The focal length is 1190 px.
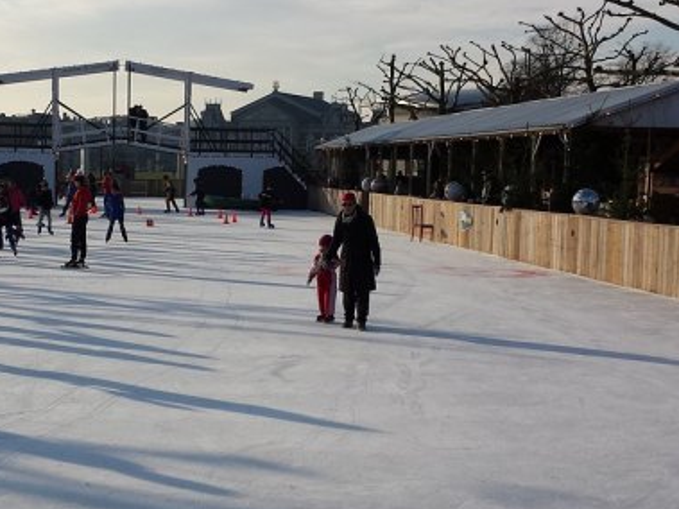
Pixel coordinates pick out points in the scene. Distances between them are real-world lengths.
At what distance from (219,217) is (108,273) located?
23.2 metres

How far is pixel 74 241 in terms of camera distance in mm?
20054

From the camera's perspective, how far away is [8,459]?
6.95 meters

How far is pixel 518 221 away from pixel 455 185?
725cm

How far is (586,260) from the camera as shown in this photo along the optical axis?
68.7 ft

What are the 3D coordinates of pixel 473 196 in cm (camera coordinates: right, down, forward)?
(364, -159, 3306)

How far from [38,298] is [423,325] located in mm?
5193

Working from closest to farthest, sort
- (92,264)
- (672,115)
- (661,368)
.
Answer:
(661,368)
(92,264)
(672,115)

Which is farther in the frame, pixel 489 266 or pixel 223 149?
pixel 223 149

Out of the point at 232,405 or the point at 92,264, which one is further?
the point at 92,264

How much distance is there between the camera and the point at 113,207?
27.3 metres

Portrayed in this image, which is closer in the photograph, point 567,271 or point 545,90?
point 567,271

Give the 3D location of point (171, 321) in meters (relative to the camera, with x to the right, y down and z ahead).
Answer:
(-1.95, 0.78, 13.66)

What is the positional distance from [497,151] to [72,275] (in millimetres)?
18824

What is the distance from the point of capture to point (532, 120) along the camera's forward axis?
30626 millimetres

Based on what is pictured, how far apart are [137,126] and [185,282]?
35979 millimetres

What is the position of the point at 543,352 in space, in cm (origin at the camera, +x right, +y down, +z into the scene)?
(202, 97, 1214)

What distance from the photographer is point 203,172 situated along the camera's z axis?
53.2m

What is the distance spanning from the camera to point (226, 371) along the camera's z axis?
1036 cm

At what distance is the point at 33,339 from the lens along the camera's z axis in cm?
1186

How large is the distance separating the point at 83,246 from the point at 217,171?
33.4m

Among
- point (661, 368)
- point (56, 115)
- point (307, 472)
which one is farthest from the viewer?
point (56, 115)

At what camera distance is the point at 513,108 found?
39579mm
